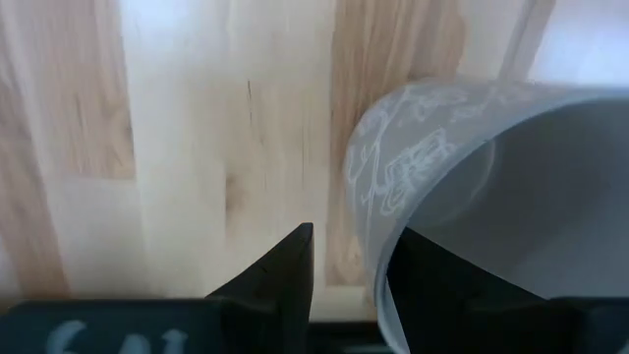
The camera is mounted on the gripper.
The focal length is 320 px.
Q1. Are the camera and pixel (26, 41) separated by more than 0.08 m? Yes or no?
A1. yes

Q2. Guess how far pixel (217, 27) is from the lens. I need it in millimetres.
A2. About 137 mm.

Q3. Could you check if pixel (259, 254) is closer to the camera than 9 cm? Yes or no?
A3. no

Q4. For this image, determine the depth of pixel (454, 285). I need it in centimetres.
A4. Its depth is about 6.3 cm.

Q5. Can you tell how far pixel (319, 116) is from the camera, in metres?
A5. Depth: 0.158 m.

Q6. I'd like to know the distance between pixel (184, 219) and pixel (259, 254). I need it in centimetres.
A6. They're about 4.7 cm apart.

